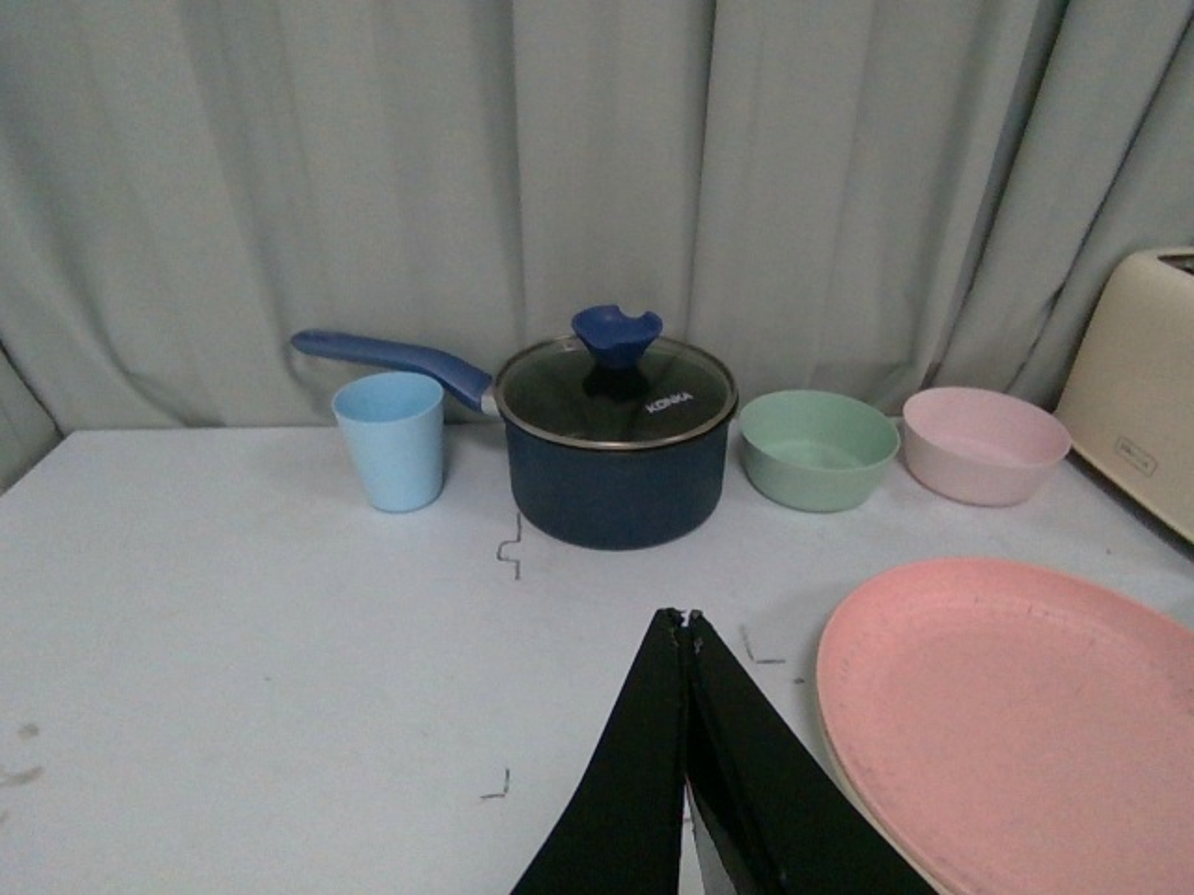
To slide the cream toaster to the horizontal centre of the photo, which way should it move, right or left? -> left
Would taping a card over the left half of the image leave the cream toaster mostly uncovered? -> yes
